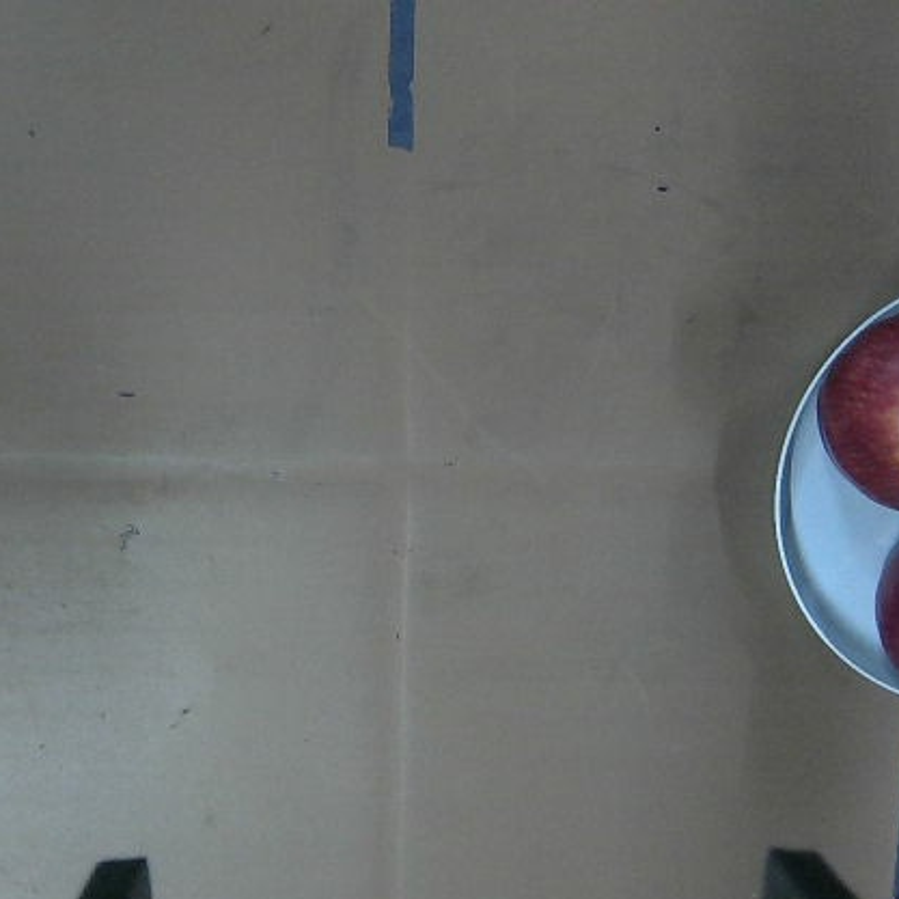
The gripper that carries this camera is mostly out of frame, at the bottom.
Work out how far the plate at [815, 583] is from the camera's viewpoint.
42.4 cm
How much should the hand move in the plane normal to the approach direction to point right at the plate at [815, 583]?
right by 17.3 cm and up by 0.1 cm
